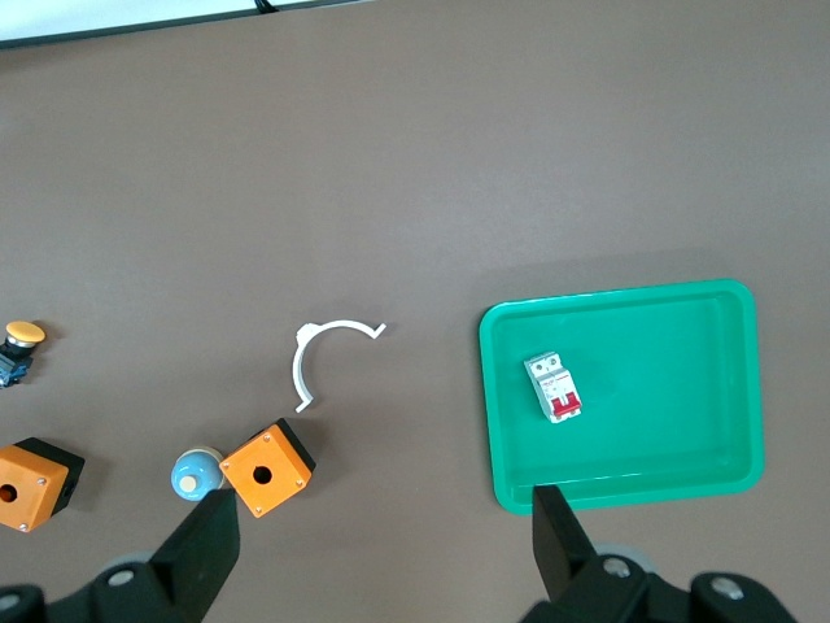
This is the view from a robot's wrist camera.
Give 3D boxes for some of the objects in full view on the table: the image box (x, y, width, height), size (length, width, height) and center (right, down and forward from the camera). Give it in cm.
1. white curved plastic part: [292, 319, 94, 94]; [14.9, 7.4, 1.5]; [-11.5, 4.8, 62.2] cm

